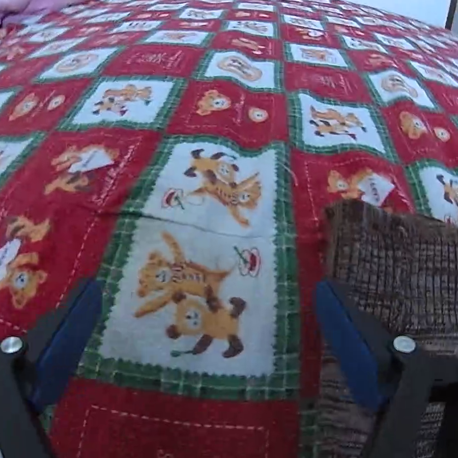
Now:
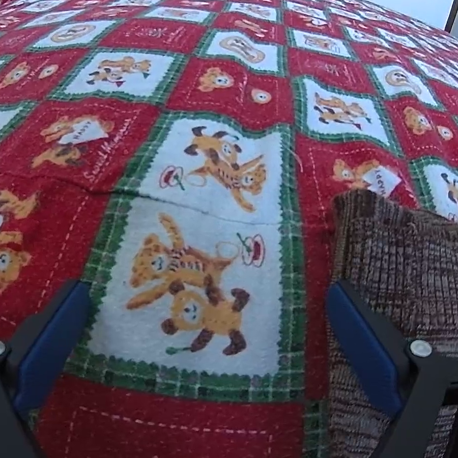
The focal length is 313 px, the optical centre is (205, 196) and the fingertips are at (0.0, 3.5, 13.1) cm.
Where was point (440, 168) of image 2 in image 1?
[436, 170]
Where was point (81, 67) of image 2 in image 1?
[86, 97]
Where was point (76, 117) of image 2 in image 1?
[83, 146]
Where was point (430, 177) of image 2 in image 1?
[426, 180]
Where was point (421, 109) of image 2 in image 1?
[416, 113]
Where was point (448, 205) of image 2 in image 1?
[443, 207]
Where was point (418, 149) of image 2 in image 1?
[414, 153]
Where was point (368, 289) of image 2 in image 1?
[357, 289]
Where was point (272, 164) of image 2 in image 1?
[266, 180]
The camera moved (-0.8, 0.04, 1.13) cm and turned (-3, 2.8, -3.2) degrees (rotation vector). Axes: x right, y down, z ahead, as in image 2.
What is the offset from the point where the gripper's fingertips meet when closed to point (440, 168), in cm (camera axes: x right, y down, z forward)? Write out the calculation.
In image 1: (436, 170)
Lens distortion: too large to triangulate
Depth by eye ≈ 16.8 cm
Right of the camera ≈ 16.0 cm
Down from the camera ≈ -2.0 cm
From the fingertips = (right, down, depth) − fingertips = (16.0, -2.0, 16.8) − (0.0, 3.5, 13.1) = (16.0, -5.5, 3.7) cm
Would the fingertips close on that exact spot? no
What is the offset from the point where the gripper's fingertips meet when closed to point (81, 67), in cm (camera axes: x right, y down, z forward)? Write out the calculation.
In image 1: (86, 97)
Lens distortion: too large to triangulate
Depth by eye ≈ 21.6 cm
Right of the camera ≈ -9.6 cm
Down from the camera ≈ -10.1 cm
From the fingertips = (right, down, depth) − fingertips = (-9.6, -10.1, 21.6) − (0.0, 3.5, 13.1) = (-9.6, -13.6, 8.5) cm
Would the fingertips close on that exact spot? no
